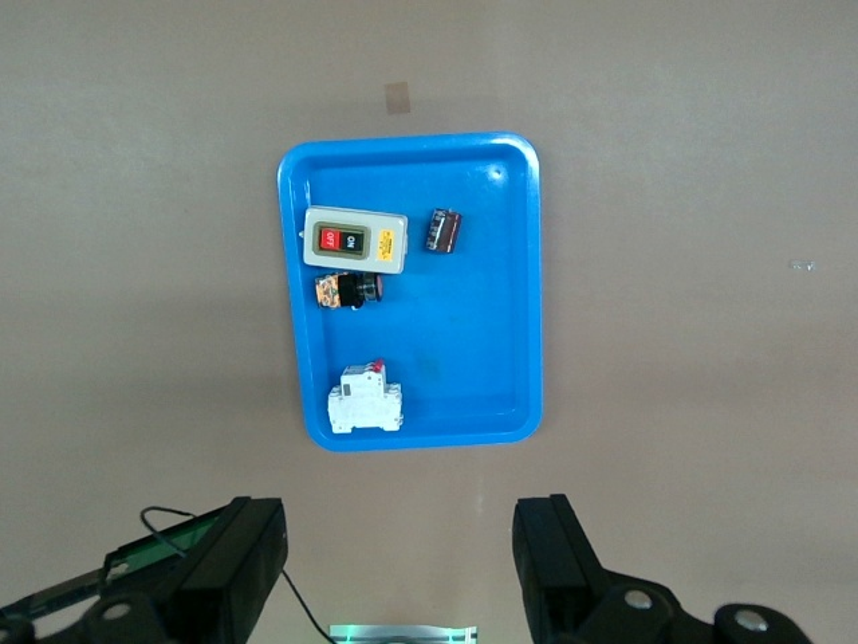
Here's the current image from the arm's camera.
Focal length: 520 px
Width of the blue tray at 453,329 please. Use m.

That'd be about 0.260 metres.

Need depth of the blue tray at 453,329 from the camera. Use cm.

The camera is 58.4 centimetres from the blue tray at 453,329.

